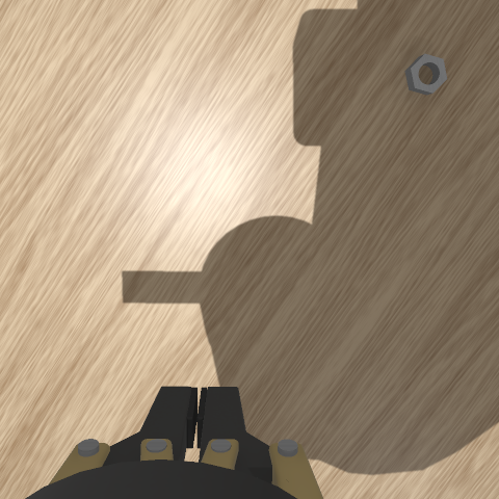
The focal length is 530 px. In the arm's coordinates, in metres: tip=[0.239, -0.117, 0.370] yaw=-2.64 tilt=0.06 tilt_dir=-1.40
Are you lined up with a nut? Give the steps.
Nut: at (436, 70)
Spot straight below the gripper: (217, 241)
Gap right in the picture ≈ 0.165 m
Gap up in the picture ≈ 0.137 m
Picture right, in the arm's axes = (cos(yaw), sin(yaw)) = (cos(-2.64), sin(-2.64)) = (-0.877, -0.481)
Picture up, in the arm's axes = (-sin(yaw), cos(yaw)) = (0.481, -0.877)
Move = gap right * picture right + gap up * picture up = 0.165 * (-0.877, -0.481) + 0.137 * (0.481, -0.877) = (-0.079, -0.200) m
Target = tip + move = (0.239, -0.117) + (-0.079, -0.200) = (0.160, -0.317) m
Distance to move = sqrt((-0.079)^2 + (-0.200)^2) = 0.215 m
Lined up (within 0.02 m)? 0.215 >= 0.02, so no
